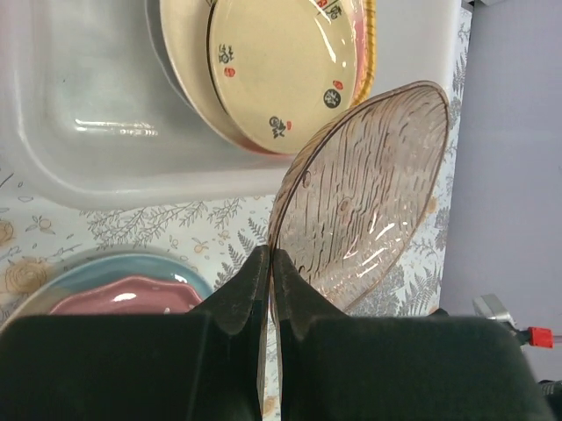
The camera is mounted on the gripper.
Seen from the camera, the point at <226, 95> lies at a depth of 10.4in.
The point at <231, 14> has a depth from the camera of 9.9in.
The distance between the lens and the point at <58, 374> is 1.2in.
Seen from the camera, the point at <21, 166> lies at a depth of 10.0in.
